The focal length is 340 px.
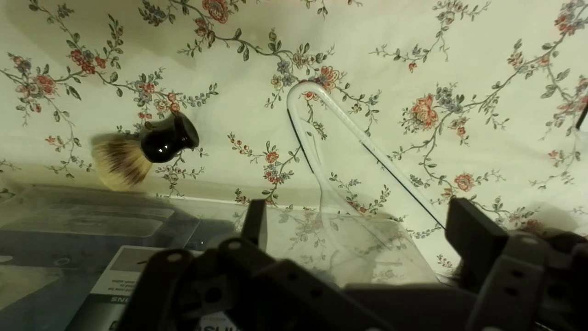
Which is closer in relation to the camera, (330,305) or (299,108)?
(330,305)

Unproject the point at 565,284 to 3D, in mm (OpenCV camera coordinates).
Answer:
(90, 39, 112)

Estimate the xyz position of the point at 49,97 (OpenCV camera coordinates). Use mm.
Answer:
(-249, -71, 341)

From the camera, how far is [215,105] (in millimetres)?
351

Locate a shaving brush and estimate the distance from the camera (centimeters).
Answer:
(167, 138), 34.5 centimeters

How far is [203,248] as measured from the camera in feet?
1.129

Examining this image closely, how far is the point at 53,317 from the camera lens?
24.4 centimetres

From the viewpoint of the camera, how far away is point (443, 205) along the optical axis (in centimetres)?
42.9

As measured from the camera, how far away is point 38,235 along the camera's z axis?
32.8 centimetres

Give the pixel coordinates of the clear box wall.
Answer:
(285, 230)

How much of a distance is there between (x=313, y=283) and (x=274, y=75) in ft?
0.917

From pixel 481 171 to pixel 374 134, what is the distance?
0.474 ft

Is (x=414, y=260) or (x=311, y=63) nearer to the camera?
(x=311, y=63)

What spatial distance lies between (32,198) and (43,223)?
0.060m

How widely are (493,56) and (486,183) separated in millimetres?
155

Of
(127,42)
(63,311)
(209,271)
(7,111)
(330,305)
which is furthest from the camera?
(7,111)

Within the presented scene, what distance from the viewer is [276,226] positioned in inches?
17.09

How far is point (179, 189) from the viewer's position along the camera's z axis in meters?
0.403

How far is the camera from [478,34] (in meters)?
0.325
